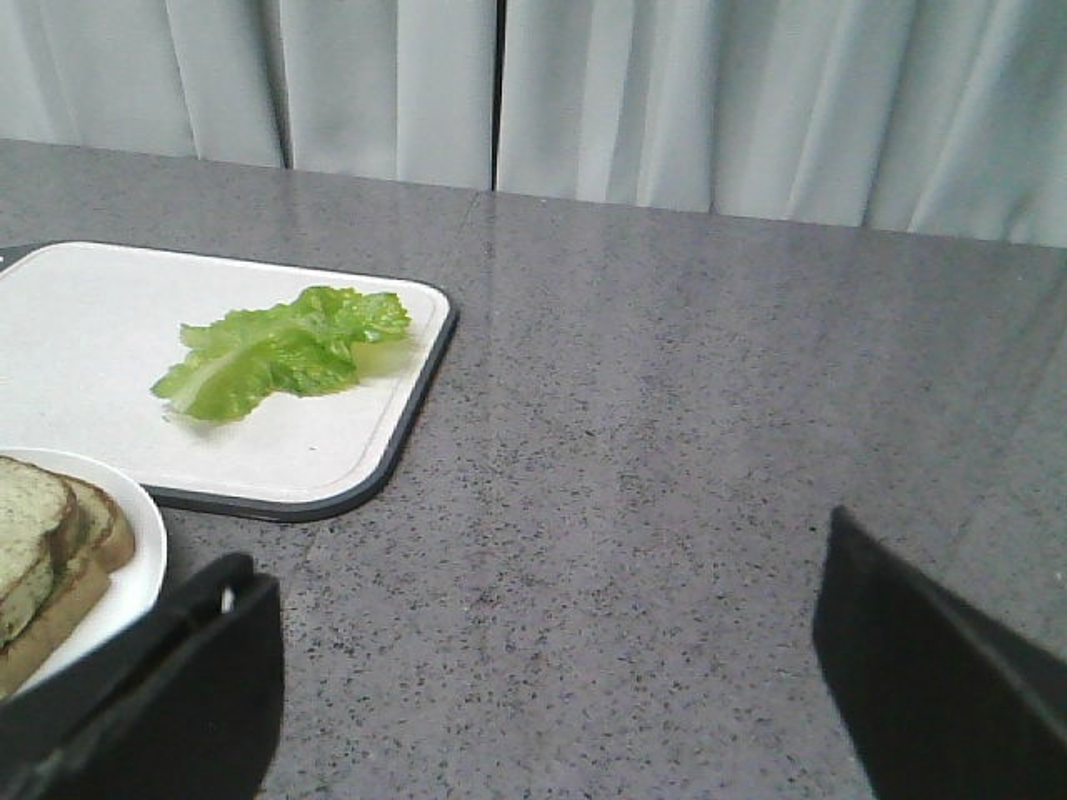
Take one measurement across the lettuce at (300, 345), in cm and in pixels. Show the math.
Actual size ≈ 14.7 cm
Edge pixels: (150, 388), (407, 316)
Size in the image = sqrt((407 - 150)^2 + (388 - 316)^2) = 267 px
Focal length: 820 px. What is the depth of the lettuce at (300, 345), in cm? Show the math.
Distance = focal length * actual size / size in the image = 820 * 14.7 / 267 = 45.1 cm
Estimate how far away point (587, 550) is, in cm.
38.5
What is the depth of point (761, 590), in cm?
37.2
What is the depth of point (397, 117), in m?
0.754
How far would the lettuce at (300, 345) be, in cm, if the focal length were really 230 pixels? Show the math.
Distance = focal length * actual size / size in the image = 230 * 14.7 / 267 = 12.7 cm
